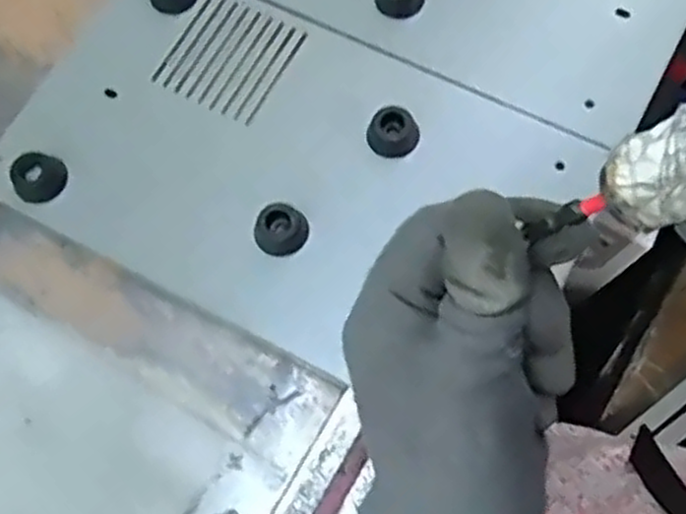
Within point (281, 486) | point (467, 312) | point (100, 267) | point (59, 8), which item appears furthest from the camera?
point (59, 8)

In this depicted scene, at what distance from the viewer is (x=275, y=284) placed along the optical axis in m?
0.36

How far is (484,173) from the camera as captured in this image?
0.37 m

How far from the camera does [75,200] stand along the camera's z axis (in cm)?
36.9

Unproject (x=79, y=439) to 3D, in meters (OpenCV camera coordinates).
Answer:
(-0.118, 0.082, 0.350)

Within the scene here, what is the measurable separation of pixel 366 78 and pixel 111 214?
0.14m

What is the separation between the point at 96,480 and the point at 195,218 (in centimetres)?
12.5

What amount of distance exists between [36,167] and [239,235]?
10.1 centimetres

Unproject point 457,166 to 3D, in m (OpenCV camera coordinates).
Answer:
(0.055, -0.043, 0.369)

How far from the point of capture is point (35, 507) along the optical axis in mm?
339

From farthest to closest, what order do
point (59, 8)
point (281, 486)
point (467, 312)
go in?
1. point (59, 8)
2. point (281, 486)
3. point (467, 312)

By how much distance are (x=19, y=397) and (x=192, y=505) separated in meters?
0.10

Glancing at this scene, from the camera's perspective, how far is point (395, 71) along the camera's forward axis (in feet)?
1.25

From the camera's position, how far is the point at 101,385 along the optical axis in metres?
0.36

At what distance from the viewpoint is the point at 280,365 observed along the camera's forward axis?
1.161ft

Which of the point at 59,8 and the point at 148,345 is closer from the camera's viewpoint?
the point at 148,345

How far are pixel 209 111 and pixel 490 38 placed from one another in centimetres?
14.6

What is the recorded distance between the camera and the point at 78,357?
362 millimetres

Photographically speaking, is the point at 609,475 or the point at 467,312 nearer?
the point at 467,312

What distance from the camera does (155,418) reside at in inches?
13.85

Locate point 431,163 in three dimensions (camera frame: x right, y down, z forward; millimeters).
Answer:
(43, -45, 370)

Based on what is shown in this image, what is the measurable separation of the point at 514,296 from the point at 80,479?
22.3cm

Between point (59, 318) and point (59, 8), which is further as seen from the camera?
point (59, 8)
